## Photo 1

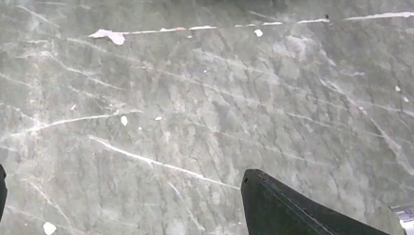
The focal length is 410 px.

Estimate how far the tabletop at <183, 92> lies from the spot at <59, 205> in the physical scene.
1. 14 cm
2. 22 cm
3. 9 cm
1. 14 cm
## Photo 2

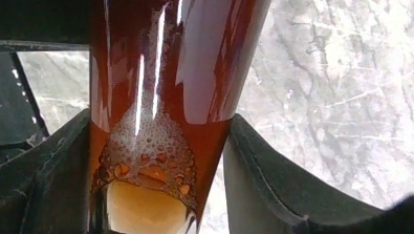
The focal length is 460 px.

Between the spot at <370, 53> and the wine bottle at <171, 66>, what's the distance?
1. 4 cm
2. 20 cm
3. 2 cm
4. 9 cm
2. 20 cm
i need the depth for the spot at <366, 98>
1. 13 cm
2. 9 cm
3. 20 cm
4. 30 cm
4. 30 cm
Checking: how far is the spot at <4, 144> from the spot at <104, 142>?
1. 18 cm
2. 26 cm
2. 26 cm
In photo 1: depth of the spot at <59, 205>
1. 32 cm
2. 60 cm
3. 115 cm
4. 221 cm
1. 32 cm
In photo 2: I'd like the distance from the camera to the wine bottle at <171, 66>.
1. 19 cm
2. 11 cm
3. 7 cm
2. 11 cm
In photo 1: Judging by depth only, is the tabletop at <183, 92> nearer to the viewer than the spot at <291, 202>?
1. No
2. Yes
1. No
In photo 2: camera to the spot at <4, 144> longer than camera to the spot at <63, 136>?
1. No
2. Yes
2. Yes
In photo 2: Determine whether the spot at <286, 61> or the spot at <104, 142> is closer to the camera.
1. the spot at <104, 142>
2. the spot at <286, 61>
1. the spot at <104, 142>
